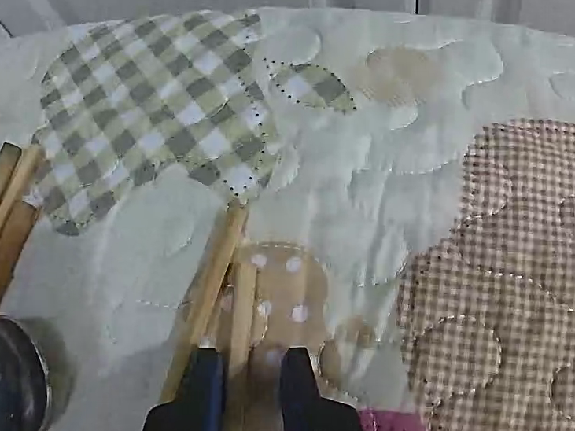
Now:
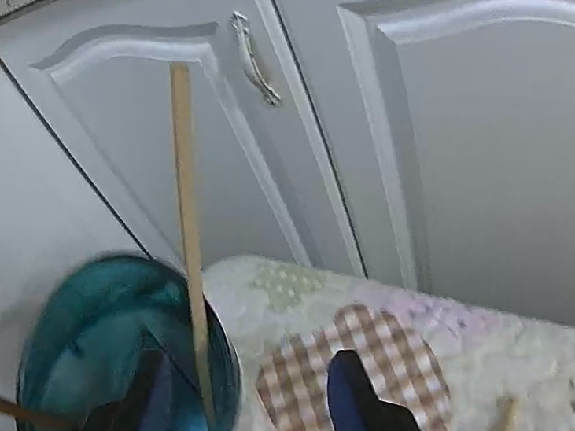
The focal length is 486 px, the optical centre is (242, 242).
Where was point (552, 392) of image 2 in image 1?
[25, 94]
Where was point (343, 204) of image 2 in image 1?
[2, 27]
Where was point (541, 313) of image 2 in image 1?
hidden
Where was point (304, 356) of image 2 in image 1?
out of view
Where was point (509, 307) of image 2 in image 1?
hidden
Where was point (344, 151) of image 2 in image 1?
out of view
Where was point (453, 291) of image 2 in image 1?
hidden
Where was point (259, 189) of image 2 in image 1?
out of view
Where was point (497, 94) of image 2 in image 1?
out of view
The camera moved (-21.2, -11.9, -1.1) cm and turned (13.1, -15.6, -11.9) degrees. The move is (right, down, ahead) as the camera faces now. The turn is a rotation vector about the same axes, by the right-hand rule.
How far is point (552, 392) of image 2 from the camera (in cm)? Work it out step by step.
Same point in image 1: (25, 94)
Lens distortion: too large to triangulate
Depth: about 23.4 cm
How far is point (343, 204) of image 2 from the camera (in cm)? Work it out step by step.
Same point in image 1: (2, 27)
Lens distortion: too large to triangulate
Depth: about 58.1 cm
